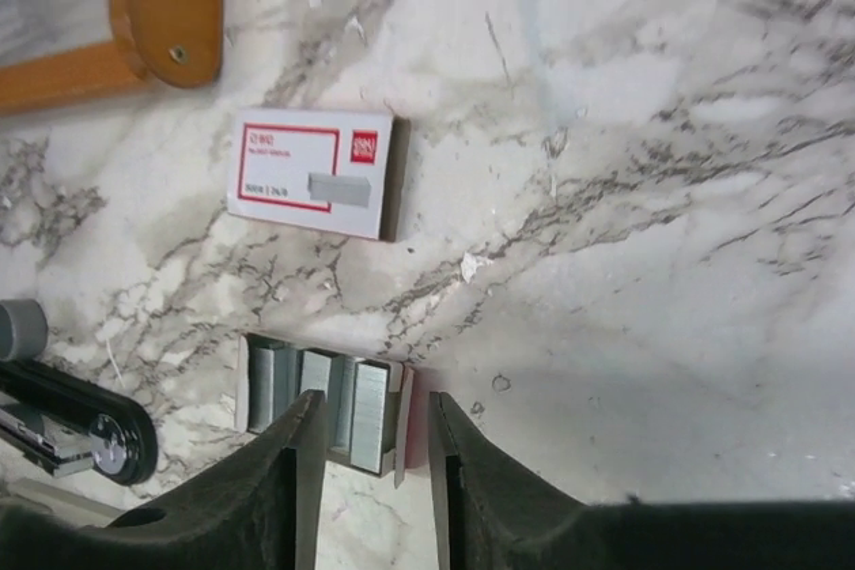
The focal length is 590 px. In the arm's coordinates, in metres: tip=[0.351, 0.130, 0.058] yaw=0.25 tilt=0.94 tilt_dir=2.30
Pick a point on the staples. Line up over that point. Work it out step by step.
Staples: pixel (318, 369)
Where the gripper would land: (463, 379)
Gap right in the picture ≈ -0.049 m
Gap up in the picture ≈ 0.001 m
Picture right, in the arm's axes = (cos(yaw), sin(yaw)) = (cos(0.25), sin(0.25)) = (0.969, 0.247)
Picture up, in the arm's axes = (-sin(yaw), cos(yaw)) = (-0.247, 0.969)
Move = gap right × picture right + gap up × picture up = -0.049 × (0.969, 0.247) + 0.001 × (-0.247, 0.969) = (-0.048, -0.011) m
New position = tip + move = (0.351, 0.130) + (-0.048, -0.011) = (0.303, 0.119) m
Length of the move = √((-0.048)² + (-0.011)²) = 0.049 m
Lined up to begin with (within 0.02 m)? 0.049 ≥ 0.02, so no
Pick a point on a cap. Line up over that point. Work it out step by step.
Cap: pixel (16, 327)
Where the gripper would land: (463, 379)
Gap right in the picture ≈ -0.244 m
Gap up in the picture ≈ 0.011 m
Picture right, in the arm's axes = (cos(yaw), sin(yaw)) = (cos(0.25), sin(0.25)) = (0.969, 0.247)
Picture up, in the arm's axes = (-sin(yaw), cos(yaw)) = (-0.247, 0.969)
Move = gap right × picture right + gap up × picture up = -0.244 × (0.969, 0.247) + 0.011 × (-0.247, 0.969) = (-0.239, -0.050) m
New position = tip + move = (0.351, 0.130) + (-0.239, -0.050) = (0.112, 0.080) m
Length of the move = √((-0.239)² + (-0.050)²) = 0.244 m
Lined up to begin with (within 0.02 m)? 0.244 ≥ 0.02, so no
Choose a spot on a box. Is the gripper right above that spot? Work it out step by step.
Box: pixel (310, 170)
Where the gripper would land: (463, 379)
Gap right in the picture ≈ -0.050 m
Gap up in the picture ≈ 0.068 m
Picture right, in the arm's axes = (cos(yaw), sin(yaw)) = (cos(0.25), sin(0.25)) = (0.969, 0.247)
Picture up, in the arm's axes = (-sin(yaw), cos(yaw)) = (-0.247, 0.969)
Move = gap right × picture right + gap up × picture up = -0.050 × (0.969, 0.247) + 0.068 × (-0.247, 0.969) = (-0.065, 0.054) m
New position = tip + move = (0.351, 0.130) + (-0.065, 0.054) = (0.286, 0.184) m
Length of the move = √((-0.065)² + 0.054²) = 0.085 m
Lined up (within 0.02 m)? 0.085 ≥ 0.02, so no
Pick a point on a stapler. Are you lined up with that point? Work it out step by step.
Stapler: pixel (26, 400)
Where the gripper would land: (463, 379)
Gap right in the picture ≈ -0.238 m
Gap up in the picture ≈ -0.027 m
Picture right, in the arm's axes = (cos(yaw), sin(yaw)) = (cos(0.25), sin(0.25)) = (0.969, 0.247)
Picture up, in the arm's axes = (-sin(yaw), cos(yaw)) = (-0.247, 0.969)
Move = gap right × picture right + gap up × picture up = -0.238 × (0.969, 0.247) + (-0.027) × (-0.247, 0.969) = (-0.224, -0.085) m
New position = tip + move = (0.351, 0.130) + (-0.224, -0.085) = (0.127, 0.045) m
Length of the move = √((-0.224)² + (-0.085)²) = 0.240 m
Lined up (within 0.02 m)? 0.240 ≥ 0.02, so no
